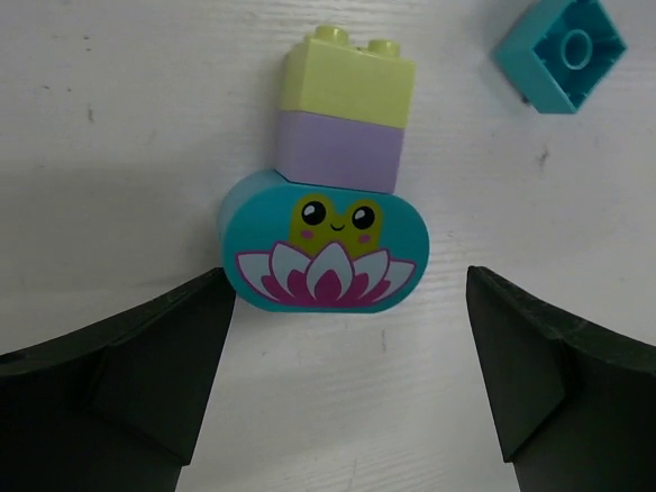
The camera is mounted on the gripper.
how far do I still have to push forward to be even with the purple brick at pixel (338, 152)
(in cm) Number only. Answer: 1.3
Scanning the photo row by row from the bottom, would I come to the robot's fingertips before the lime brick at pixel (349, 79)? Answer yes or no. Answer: Yes
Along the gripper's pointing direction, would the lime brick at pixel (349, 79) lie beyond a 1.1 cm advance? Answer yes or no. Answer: Yes
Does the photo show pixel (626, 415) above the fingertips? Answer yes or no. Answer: No
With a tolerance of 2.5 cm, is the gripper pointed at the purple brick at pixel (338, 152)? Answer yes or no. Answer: No
